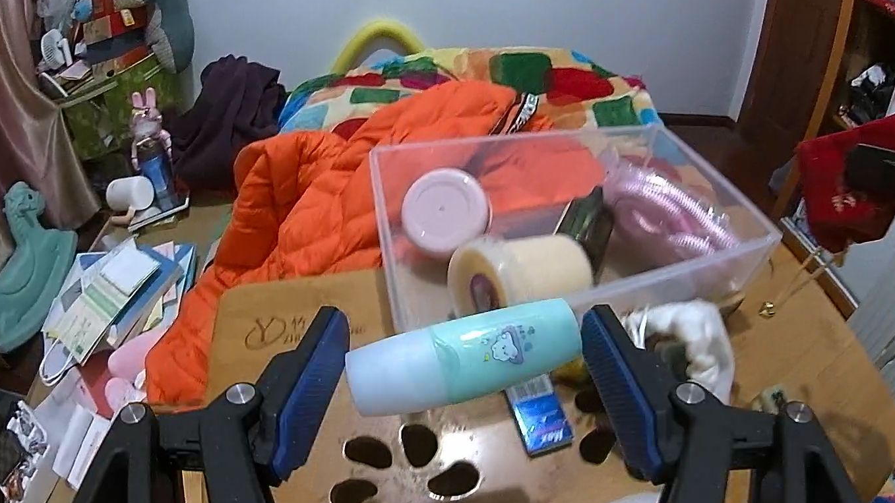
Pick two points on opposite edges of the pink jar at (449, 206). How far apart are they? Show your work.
True size ≈ 6.1 cm
Opposite edges: (407, 235), (481, 186)
Apparent size = √((481 − 407)² + (235 − 186)²) = 89 px
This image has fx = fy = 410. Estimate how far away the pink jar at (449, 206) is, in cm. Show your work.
Distance from the camera = focal length × true size ÷ apparent size = 410 × 6.1 ÷ 89 = 28.1 cm
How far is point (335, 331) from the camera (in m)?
0.10
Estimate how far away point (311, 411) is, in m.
0.08
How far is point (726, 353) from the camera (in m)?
0.17
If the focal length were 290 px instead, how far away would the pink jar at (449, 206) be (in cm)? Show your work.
Distance from the camera = focal length × true size ÷ apparent size = 290 × 6.1 ÷ 89 = 19.9 cm
